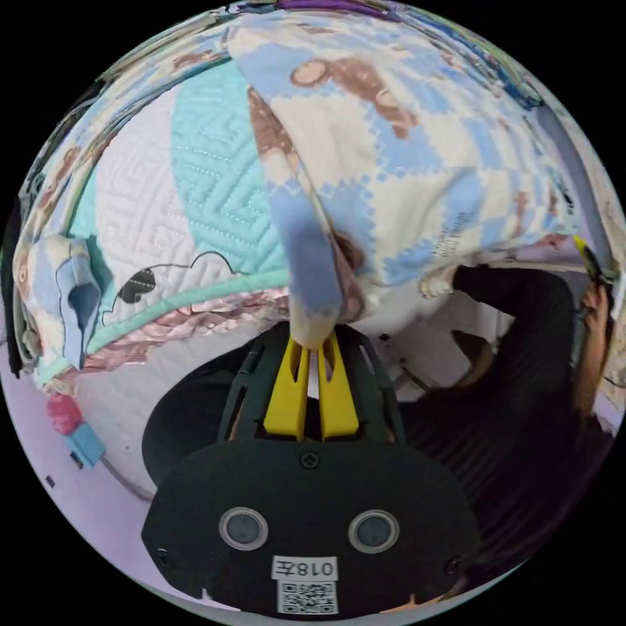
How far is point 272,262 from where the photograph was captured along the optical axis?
0.638 feet

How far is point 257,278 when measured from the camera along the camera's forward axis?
20.0 cm
